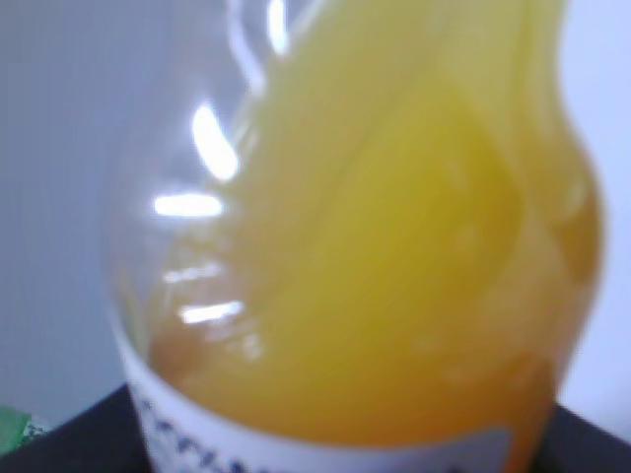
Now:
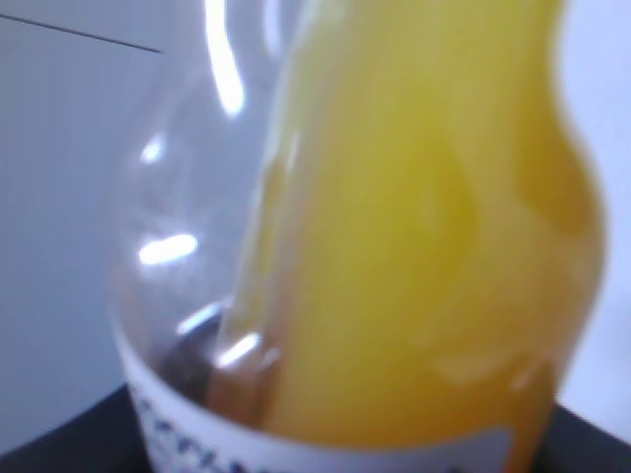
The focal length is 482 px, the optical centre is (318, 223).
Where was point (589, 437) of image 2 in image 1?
on the gripper
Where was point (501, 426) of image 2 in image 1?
on the gripper
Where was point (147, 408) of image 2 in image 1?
on the gripper
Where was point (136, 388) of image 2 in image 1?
on the gripper
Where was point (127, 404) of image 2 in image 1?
on the gripper
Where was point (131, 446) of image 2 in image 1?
on the gripper
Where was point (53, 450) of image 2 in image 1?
on the gripper
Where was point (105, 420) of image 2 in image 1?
on the gripper
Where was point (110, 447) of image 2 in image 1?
on the gripper
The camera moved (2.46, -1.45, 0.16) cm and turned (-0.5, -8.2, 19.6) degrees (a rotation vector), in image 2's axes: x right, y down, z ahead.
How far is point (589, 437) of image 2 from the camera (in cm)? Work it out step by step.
Same point in image 1: it moves with the camera, so can't triangulate
Depth by eye ~ 7.0 cm
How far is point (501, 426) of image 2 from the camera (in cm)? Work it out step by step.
Same point in image 1: it moves with the camera, so can't triangulate
Depth by eye ~ 7.4 cm
